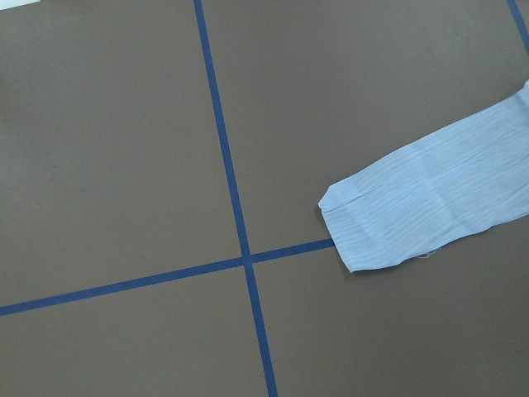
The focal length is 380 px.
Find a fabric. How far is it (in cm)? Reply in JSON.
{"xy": [455, 184], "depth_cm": 45.0}
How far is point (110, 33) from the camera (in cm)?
50.5
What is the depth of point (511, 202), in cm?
44.5
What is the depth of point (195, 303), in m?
0.436
